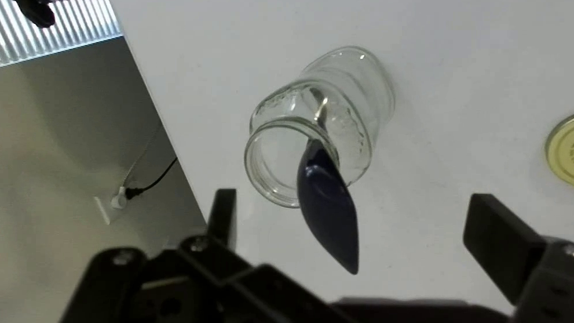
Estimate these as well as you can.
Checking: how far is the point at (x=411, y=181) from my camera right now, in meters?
0.424 m

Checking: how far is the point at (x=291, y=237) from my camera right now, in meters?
0.518 m

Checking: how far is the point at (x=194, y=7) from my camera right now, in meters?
0.433 m

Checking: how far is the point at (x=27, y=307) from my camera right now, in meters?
0.757 m

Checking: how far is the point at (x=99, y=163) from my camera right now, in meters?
0.922 m

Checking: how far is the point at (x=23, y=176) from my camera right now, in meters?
0.773 m

